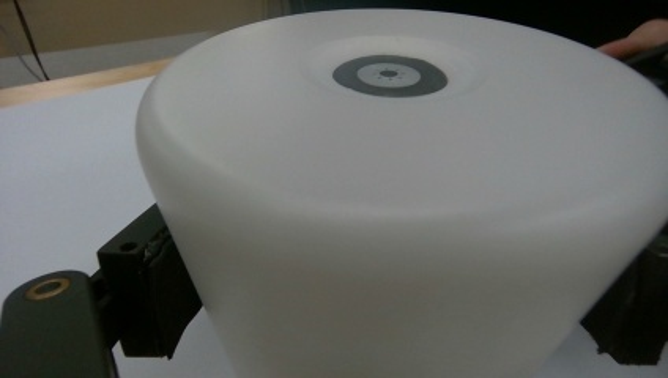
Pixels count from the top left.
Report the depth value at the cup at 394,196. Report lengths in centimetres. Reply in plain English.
Somewhere near 4.9 cm.
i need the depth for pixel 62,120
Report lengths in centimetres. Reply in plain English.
The depth is 28.0 cm.
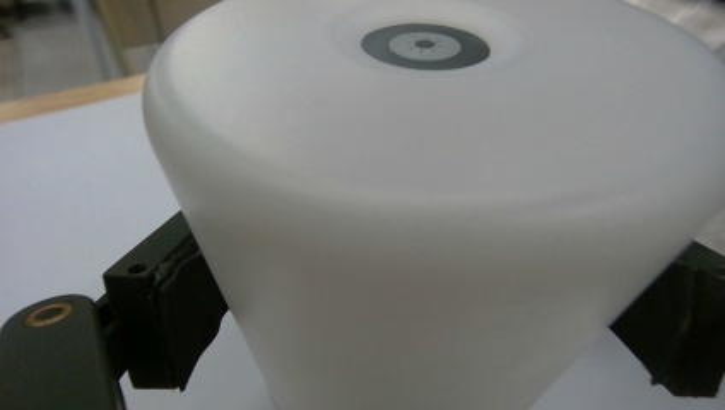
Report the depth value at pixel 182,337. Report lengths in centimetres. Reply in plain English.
Somewhere near 7.4 cm.
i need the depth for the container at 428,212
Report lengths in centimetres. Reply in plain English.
The depth is 4.5 cm.
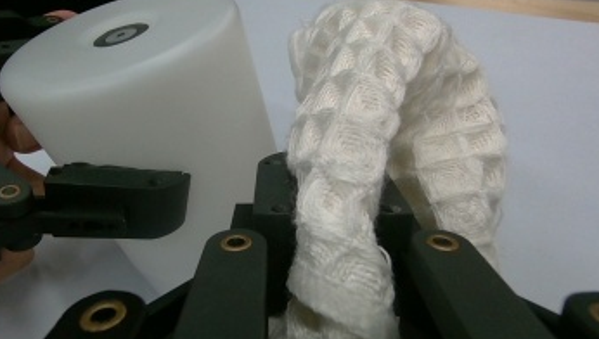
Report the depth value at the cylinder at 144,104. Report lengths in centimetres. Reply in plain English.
Somewhere near 10.9 cm.
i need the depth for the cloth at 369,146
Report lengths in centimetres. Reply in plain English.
The depth is 7.6 cm.
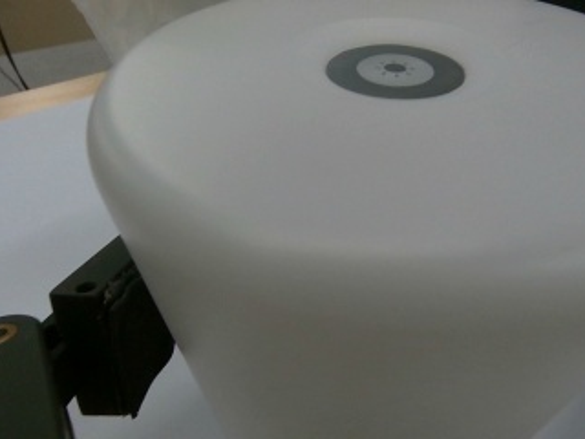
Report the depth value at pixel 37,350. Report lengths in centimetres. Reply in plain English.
Somewhere near 6.5 cm.
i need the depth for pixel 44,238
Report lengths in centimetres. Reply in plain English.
The depth is 23.0 cm.
